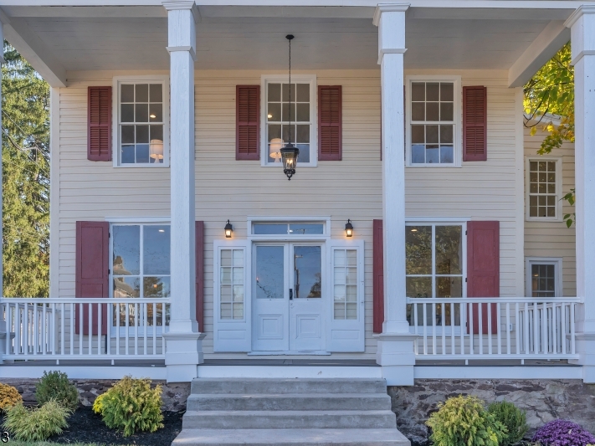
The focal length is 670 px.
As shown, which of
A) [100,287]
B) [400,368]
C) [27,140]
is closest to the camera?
[400,368]

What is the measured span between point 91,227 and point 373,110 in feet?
14.2

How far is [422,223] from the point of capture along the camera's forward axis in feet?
31.5

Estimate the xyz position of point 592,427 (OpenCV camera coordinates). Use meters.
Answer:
(3.13, 2.17, 7.18)

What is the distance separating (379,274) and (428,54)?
3078 mm

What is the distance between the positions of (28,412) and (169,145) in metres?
4.29

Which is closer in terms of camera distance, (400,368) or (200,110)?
(400,368)

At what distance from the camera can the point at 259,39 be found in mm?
8533

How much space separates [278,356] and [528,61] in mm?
5202

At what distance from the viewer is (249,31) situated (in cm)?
827

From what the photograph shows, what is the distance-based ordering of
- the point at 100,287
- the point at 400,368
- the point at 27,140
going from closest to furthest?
the point at 400,368 → the point at 100,287 → the point at 27,140

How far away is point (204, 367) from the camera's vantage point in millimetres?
7225

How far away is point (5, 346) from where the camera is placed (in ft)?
24.5

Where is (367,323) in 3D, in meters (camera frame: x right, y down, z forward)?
(0.99, 1.41, 9.44)

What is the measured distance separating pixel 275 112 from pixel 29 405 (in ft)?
16.5

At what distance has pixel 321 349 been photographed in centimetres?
945

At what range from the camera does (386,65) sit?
7272 millimetres

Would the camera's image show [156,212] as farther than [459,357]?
Yes

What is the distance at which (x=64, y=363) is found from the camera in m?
7.68

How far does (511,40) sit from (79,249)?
6.46m

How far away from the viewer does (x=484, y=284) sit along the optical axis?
9.44 metres

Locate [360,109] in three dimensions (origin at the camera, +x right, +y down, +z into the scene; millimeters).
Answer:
(902, -1636, 9655)

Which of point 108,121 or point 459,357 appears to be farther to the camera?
point 108,121
